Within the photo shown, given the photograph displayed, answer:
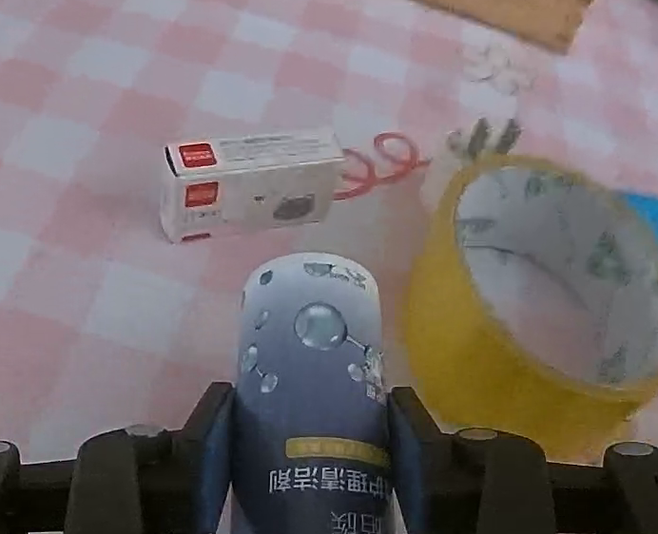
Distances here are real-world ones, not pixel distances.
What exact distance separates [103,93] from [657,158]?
25.8 centimetres

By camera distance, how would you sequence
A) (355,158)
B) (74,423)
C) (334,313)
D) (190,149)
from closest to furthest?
(334,313), (74,423), (190,149), (355,158)

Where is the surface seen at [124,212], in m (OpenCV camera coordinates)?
(-0.067, -0.018, 0.227)

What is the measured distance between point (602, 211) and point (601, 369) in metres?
0.05

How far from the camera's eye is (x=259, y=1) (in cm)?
32.1

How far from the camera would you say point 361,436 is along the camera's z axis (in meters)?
0.13

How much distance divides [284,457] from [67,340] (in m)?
0.10

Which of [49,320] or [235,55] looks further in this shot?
[235,55]

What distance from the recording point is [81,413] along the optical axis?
18.2cm

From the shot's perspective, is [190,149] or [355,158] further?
[355,158]

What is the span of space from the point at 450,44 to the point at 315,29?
0.229 ft

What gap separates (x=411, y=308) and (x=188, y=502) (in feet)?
0.42

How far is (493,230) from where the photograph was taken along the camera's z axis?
0.24 m

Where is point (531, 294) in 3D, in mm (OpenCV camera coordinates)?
(72, 10, 246)

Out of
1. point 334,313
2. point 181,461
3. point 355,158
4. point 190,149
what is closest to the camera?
point 181,461

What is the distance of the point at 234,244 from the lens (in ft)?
0.75

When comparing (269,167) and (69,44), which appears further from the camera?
(69,44)

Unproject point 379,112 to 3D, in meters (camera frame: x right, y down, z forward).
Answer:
(0.021, -0.064, 0.289)

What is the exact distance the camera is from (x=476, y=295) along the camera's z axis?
0.18 metres

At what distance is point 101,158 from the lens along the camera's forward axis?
0.24m

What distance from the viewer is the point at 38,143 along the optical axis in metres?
0.24

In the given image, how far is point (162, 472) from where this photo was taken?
10.3cm

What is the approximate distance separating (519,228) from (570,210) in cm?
2.0
